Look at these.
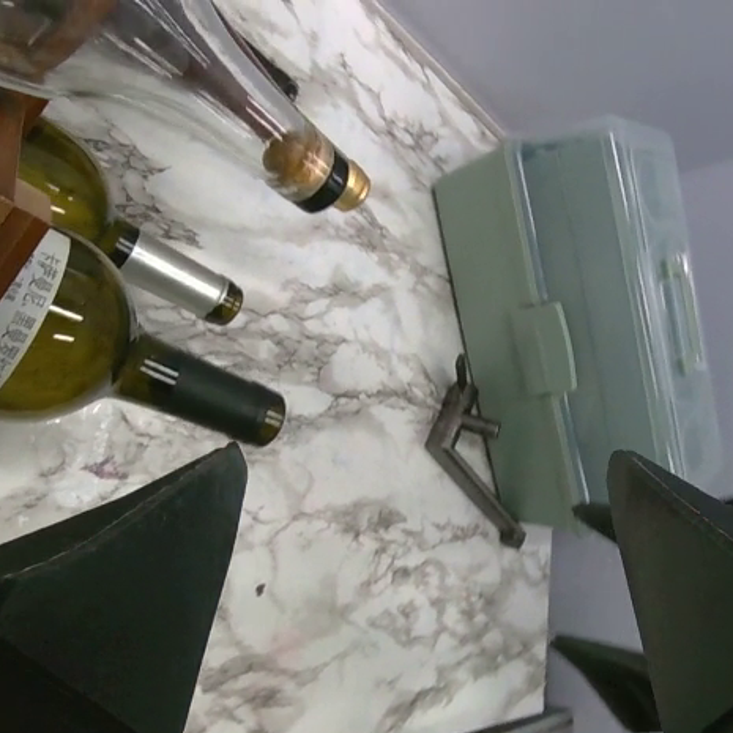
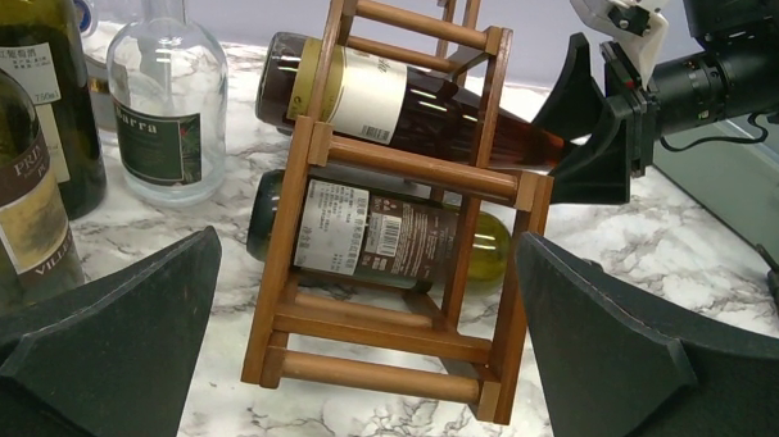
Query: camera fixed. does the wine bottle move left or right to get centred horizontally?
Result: right
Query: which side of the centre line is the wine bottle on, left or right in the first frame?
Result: left
